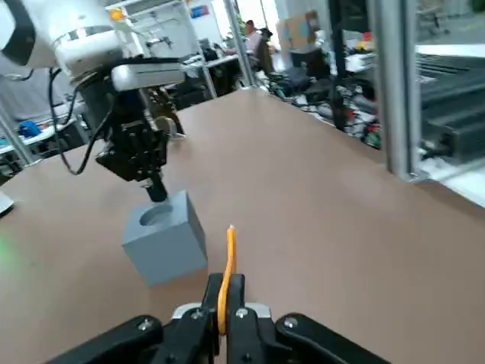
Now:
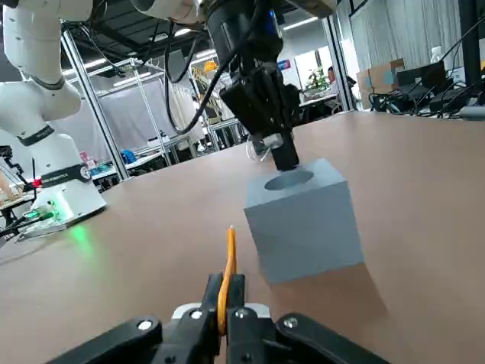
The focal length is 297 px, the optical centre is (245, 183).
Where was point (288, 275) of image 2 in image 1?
[160, 279]
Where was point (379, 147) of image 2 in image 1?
[256, 144]
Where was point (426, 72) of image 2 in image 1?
[309, 57]
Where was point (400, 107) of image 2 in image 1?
[286, 93]
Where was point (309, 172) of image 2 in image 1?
[170, 207]
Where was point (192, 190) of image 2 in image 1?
[101, 184]
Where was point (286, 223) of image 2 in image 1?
[153, 250]
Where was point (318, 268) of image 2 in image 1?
[179, 271]
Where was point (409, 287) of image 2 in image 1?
hidden
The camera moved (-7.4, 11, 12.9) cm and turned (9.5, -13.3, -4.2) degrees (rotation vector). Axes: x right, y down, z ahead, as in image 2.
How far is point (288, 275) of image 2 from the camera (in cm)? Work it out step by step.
Match in image 1: (160, 279)
Lens distortion: small
With the camera's turn undone = (160, 279) rotated by (-9.5, 13.3, 4.2) degrees = (219, 327)
Disparity in x = 219 - 288 = -69 px
Pixels from centre = 219 - 245 = -26 px
Depth = (focal length · move right - pixels from centre · move ahead) / disparity = (297 · (-7.4) - (-26) · 12.9) / (-69) = (-2197.8 - (-335.4)) / (-69) = -1862.4 / (-69) = 27.0 cm
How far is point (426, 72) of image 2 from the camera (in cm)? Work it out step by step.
Match in image 1: (309, 57)
Lens distortion: small
With the camera's turn undone = (309, 57) rotated by (-9.5, 13.3, 4.2) degrees = (388, 112)
Disparity in y = 112 - 72 = 40 px
Pixels from centre = 112 - 183 = -71 px
Depth = (focal length · move down - pixels from centre · move ahead) / disparity = (297 · 11 - (-71) · 12.9) / 40 = (3267 - (-915.9)) / 40 = 4182.9 / 40 = 104.6 cm
